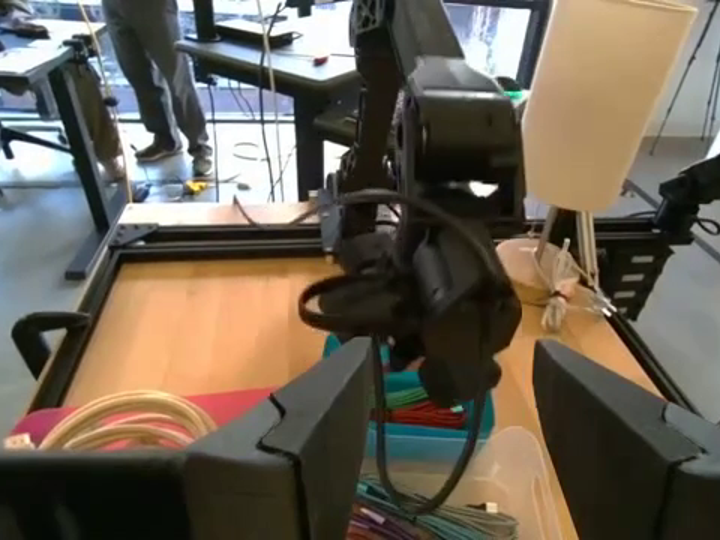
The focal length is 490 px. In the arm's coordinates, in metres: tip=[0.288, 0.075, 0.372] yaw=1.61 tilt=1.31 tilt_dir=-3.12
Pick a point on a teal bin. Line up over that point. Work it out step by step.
Teal bin: at (417, 443)
Where the gripper would land: below the image
Gap right in the image ≈ 0.025 m
Gap up in the image ≈ 0.219 m
Image right, in the arm's axes = (cos(yaw), sin(yaw)) = (cos(1.61), sin(1.61)) = (-0.039, 0.999)
Image up, in the arm's axes = (-sin(yaw), cos(yaw)) = (-0.999, -0.039)
Move = gap right × image right + gap up × image up = 0.025 × (-0.039, 0.999) + 0.219 × (-0.999, -0.039) = (-0.220, 0.016) m
Target = tip + move = (0.288, 0.075) + (-0.220, 0.016) = (0.068, 0.091) m
Length of the move = √((-0.220)² + 0.016²) = 0.221 m
Lined up already (within 0.02 m)? 0.221 ≥ 0.02, so no
